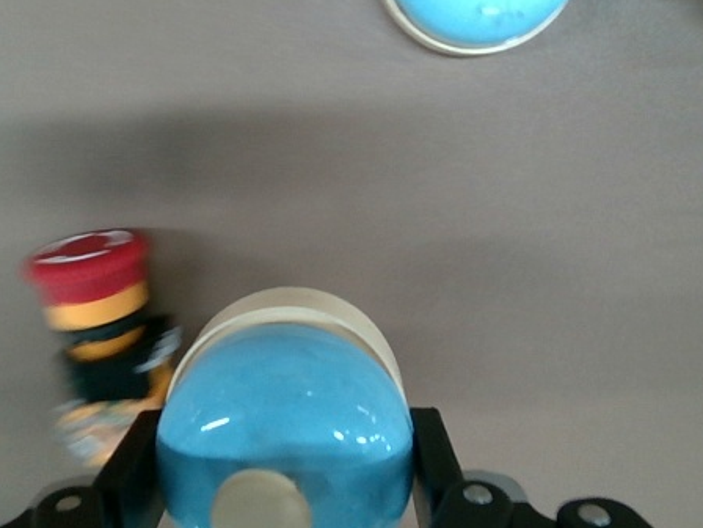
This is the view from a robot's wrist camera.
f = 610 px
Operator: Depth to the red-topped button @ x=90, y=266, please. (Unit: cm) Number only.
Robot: 19.1
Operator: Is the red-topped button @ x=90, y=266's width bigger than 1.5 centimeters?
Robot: Yep
